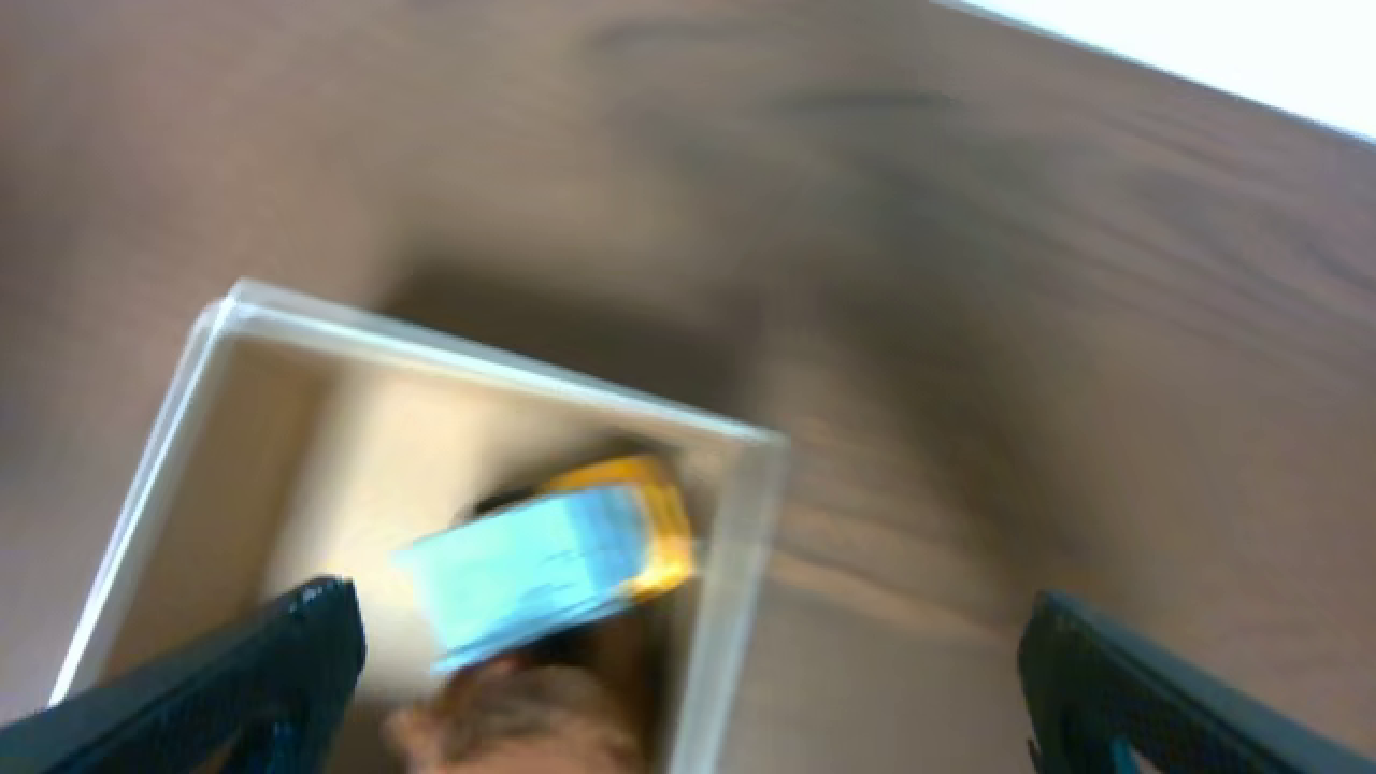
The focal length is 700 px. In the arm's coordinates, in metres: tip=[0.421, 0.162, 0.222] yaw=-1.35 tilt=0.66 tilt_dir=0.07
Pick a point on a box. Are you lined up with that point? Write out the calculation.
Box: pixel (347, 422)
Spot straight below the gripper: (632, 580)
Offset right in the picture ~ -0.131 m
Offset up in the picture ~ 0.067 m
Picture right, in the arm's axes = (cos(yaw), sin(yaw)) = (cos(-1.35), sin(-1.35)) = (0.219, -0.976)
Picture up, in the arm's axes = (-sin(yaw), cos(yaw)) = (0.976, 0.219)
Move = offset right * picture right + offset up * picture up = -0.131 * (0.219, -0.976) + 0.067 * (0.976, 0.219) = (0.037, 0.143) m
Target = tip + move = (0.421, 0.162) + (0.037, 0.143) = (0.458, 0.305) m
Distance to move = sqrt(0.037**2 + 0.143**2) = 0.148 m
Lined up (within 0.02 m)? 0.148 >= 0.02, so no
